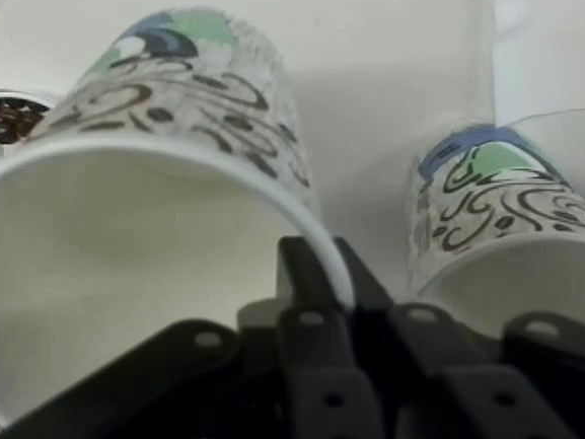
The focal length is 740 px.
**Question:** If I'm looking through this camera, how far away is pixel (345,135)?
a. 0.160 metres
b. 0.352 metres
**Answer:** b.

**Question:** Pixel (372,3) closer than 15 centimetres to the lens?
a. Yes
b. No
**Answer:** b.

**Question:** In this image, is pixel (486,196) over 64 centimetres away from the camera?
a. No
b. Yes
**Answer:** a.

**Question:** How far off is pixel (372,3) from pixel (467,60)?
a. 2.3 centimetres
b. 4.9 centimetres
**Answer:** b.

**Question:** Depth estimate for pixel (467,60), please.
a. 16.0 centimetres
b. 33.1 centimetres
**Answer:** b.

